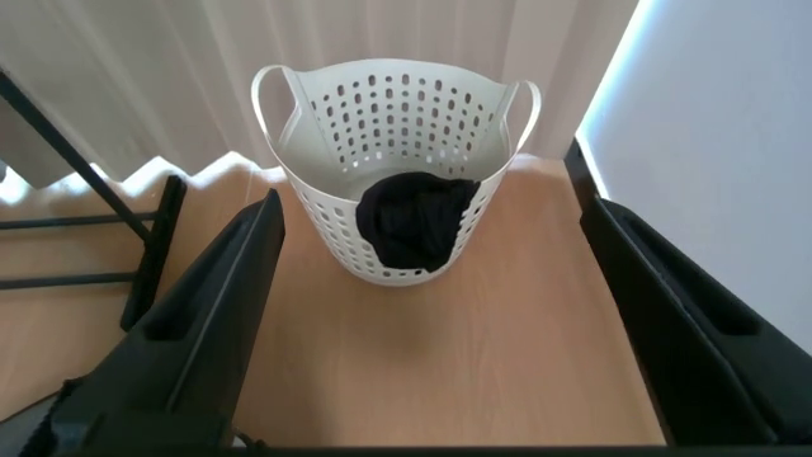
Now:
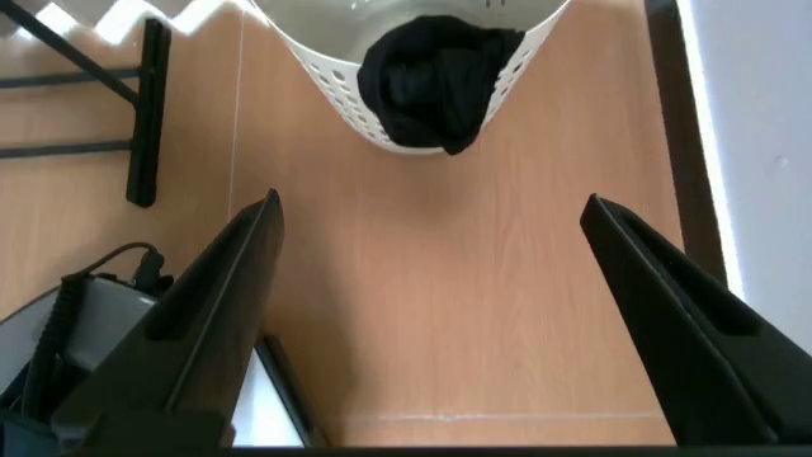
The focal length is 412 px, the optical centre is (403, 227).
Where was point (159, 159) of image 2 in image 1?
[157, 290]
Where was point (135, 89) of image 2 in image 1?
[149, 229]
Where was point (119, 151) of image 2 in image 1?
[121, 283]
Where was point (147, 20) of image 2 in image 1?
[170, 177]
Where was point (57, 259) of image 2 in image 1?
[31, 386]
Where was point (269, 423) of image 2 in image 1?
out of view
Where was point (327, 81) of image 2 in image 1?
[328, 218]
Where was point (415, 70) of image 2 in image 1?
[401, 207]
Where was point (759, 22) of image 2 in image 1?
[646, 183]
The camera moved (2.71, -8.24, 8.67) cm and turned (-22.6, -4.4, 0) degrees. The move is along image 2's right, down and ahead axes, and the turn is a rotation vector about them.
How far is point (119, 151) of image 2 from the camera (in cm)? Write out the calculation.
Same point in image 1: (121, 283)
Lens distortion: small
With the camera's turn undone = (121, 283) rotated by (22.6, 4.4, 0) degrees = (159, 119)
Disparity in x = 159 - 119 = 40 px
Pixels from centre = 159 - 403 = -244 px
Depth = (focal length * move right - pixels from centre * move ahead) / disparity = (412 * 2.71 - (-244) * 8.67) / 40 = (1116.52 - (-2115.48)) / 40 = 3232 / 40 = 80.8 cm
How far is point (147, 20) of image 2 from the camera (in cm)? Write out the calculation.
Same point in image 1: (170, 177)
Lens distortion: small
With the camera's turn undone = (170, 177) rotated by (22.6, 4.4, 0) degrees = (182, 0)
Disparity in x = 182 - 147 = 35 px
Pixels from centre = 182 - 403 = -221 px
Depth = (focal length * move right - pixels from centre * move ahead) / disparity = (412 * 2.71 - (-221) * 8.67) / 35 = (1116.52 - (-1916.07)) / 35 = 3032.59 / 35 = 86.6 cm
